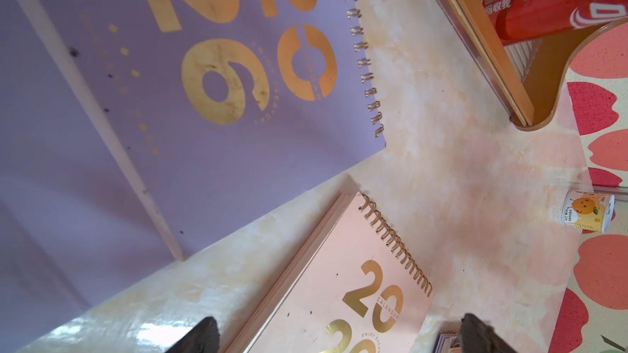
- From the fingertips, how would one move along the gripper's axes to arrive at the lavender calendar? Use centimeters. Return JSON. Use signs: + is right and up and forward.
- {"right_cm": -5.2, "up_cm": 7.0, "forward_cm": 4.8}
